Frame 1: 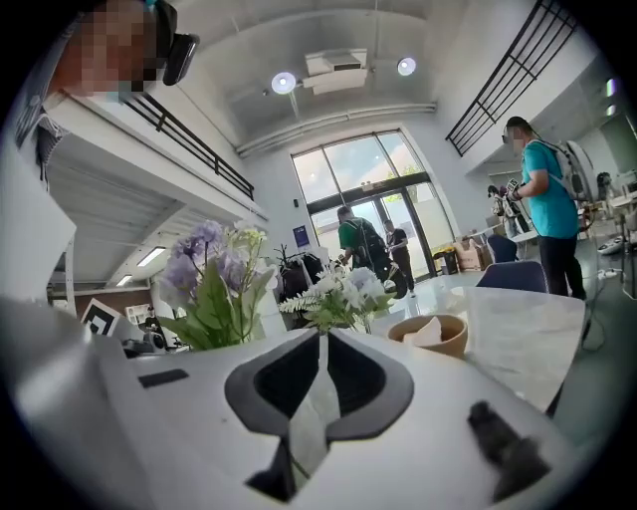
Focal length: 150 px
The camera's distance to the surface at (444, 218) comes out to 11.4 feet.
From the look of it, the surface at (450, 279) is 9.0 feet from the camera.
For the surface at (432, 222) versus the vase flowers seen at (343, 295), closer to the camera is the vase flowers seen at (343, 295).
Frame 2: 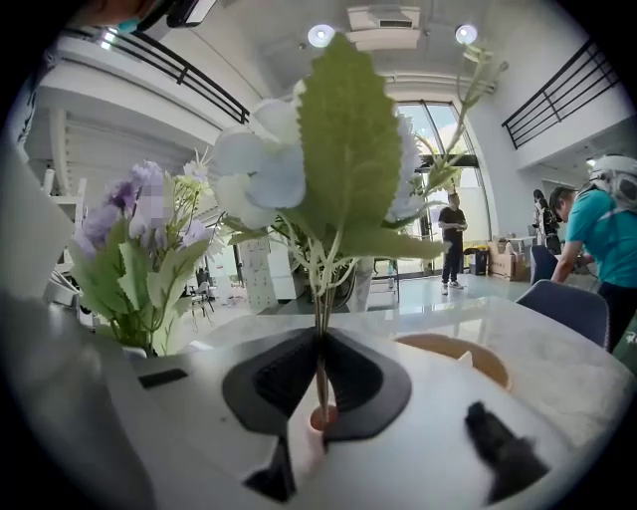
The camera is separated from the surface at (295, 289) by 10.2 feet.
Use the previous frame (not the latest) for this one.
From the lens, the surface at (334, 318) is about 0.9 feet away.
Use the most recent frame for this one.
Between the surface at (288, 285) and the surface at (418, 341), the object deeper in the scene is the surface at (288, 285).
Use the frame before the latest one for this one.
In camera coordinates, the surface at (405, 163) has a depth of 12.4 feet.
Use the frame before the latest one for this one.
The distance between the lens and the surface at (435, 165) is 11.1 feet.
